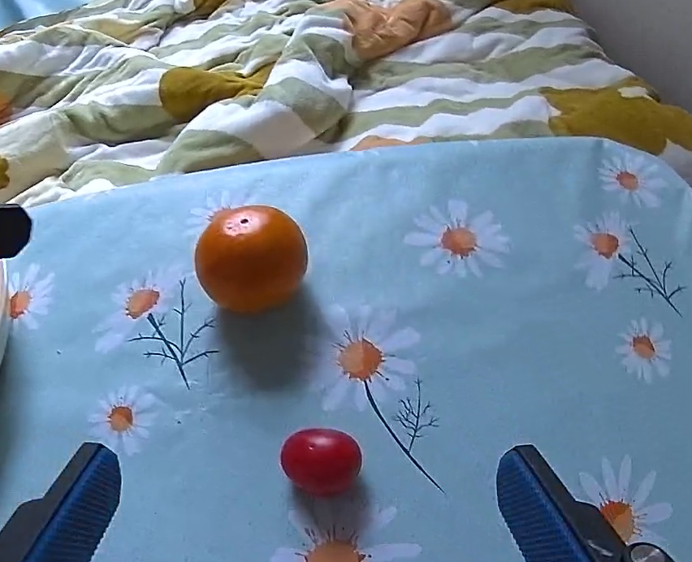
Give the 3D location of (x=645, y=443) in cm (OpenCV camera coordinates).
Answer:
(15.7, 8.0, 21.4)

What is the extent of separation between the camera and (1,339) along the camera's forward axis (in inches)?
9.36

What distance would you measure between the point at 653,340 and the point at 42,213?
429 mm

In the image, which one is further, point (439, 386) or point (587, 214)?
point (587, 214)

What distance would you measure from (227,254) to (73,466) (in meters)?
0.16

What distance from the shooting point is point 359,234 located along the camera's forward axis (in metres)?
0.30

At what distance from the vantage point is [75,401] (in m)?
0.24

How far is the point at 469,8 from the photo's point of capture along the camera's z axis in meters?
0.84

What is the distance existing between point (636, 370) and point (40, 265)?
0.38m

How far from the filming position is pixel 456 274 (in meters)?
0.28

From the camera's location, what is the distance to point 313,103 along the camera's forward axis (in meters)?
0.61

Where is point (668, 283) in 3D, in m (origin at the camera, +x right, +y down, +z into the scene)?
(0.206, -0.002, 0.271)

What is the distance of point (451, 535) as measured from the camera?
198 mm

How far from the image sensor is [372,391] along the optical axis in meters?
0.24

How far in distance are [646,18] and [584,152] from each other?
2.501ft

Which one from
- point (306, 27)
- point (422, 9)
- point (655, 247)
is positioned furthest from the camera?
point (422, 9)

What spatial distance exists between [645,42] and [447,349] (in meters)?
0.97

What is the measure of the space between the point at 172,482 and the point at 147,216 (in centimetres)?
18.5

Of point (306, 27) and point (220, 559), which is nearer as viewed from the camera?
point (220, 559)

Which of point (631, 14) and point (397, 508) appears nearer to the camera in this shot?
point (397, 508)

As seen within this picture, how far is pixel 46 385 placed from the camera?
0.812 ft

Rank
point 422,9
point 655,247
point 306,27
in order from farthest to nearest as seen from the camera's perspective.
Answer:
point 422,9 > point 306,27 > point 655,247

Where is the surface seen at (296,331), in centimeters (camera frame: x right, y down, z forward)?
(-2.6, 2.7, 26.3)
